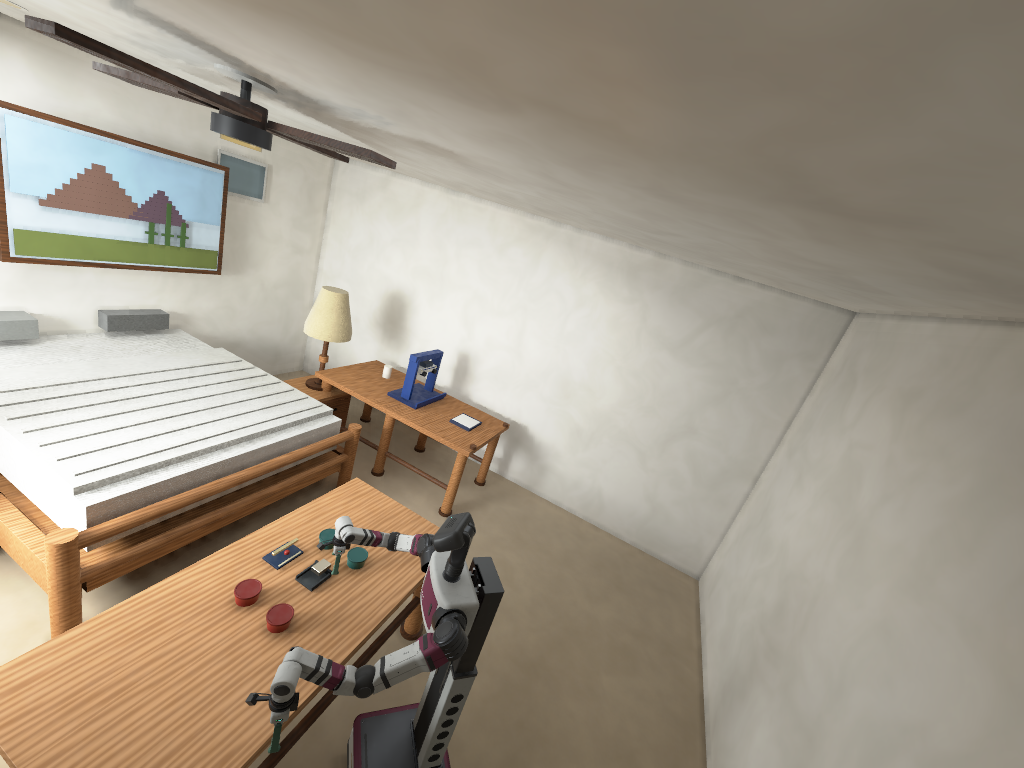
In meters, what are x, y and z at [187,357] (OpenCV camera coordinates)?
(-2.827, -0.231, 3.537)

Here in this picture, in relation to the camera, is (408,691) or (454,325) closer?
(408,691)

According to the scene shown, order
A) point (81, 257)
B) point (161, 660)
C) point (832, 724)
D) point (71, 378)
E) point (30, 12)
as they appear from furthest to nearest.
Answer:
point (81, 257)
point (71, 378)
point (30, 12)
point (832, 724)
point (161, 660)

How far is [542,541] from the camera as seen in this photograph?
3.939m

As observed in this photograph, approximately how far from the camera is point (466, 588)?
149.6 centimetres

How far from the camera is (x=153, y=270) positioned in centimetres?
359.6

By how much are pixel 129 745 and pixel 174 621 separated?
43.1 centimetres

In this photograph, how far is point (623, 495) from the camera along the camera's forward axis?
14.003ft

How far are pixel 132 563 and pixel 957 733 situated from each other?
11.813ft

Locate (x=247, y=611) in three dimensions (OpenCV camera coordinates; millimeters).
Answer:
(-1140, 981, 1750)

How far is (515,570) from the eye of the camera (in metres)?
3.478

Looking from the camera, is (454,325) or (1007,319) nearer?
(1007,319)

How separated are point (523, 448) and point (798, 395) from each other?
267.2cm

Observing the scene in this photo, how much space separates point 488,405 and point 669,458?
2015 millimetres

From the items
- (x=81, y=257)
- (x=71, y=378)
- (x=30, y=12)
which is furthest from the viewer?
(x=81, y=257)

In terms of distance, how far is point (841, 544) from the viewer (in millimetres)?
2149

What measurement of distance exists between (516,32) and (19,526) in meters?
3.281

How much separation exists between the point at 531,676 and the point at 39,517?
3.011 meters

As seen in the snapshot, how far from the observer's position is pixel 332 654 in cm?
169.6

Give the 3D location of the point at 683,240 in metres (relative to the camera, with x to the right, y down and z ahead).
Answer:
(1.057, -0.884, 2.502)

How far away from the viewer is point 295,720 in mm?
2061

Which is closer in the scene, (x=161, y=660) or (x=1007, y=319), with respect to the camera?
(x=161, y=660)

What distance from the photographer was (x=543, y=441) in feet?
14.810
